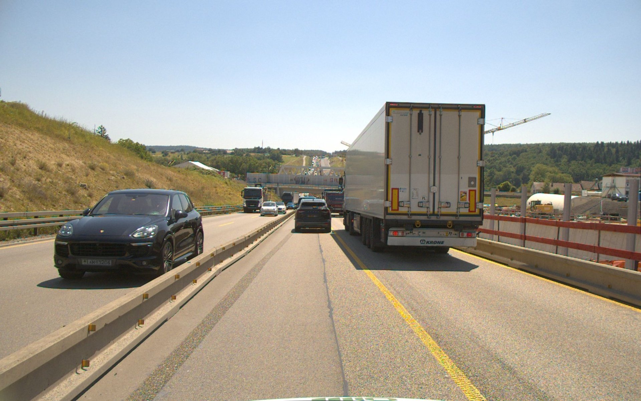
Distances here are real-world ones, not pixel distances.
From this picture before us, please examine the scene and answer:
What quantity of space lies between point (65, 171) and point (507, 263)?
113ft

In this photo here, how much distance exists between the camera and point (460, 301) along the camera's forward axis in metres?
8.39

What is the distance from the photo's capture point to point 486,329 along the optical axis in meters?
6.59

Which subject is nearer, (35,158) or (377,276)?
(377,276)

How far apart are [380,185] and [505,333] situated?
9.00m

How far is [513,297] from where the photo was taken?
28.9 feet

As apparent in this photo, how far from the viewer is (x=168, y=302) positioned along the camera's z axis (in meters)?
7.00

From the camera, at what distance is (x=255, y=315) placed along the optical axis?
718 cm

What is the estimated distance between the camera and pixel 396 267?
42.5ft

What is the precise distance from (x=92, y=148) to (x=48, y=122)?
488 cm

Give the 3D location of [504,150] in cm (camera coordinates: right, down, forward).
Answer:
(448, -111, 1349)

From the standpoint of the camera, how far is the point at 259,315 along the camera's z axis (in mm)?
7100

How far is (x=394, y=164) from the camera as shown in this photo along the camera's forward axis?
13.5 m

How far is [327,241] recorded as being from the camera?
20.3 meters

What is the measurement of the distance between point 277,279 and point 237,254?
337 centimetres

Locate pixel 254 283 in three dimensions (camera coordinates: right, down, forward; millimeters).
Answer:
(-1303, 1510, 9874)

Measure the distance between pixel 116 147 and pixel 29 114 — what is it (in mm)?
17737

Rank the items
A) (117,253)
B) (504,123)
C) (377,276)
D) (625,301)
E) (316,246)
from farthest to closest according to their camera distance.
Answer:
(316,246) → (504,123) → (377,276) → (117,253) → (625,301)

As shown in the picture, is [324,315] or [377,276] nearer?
[324,315]

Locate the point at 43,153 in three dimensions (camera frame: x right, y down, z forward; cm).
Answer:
(-2058, -306, 3926)

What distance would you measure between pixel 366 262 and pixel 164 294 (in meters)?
7.36

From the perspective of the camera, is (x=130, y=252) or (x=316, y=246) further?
(x=316, y=246)

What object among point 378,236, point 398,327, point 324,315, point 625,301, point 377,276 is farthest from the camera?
point 378,236
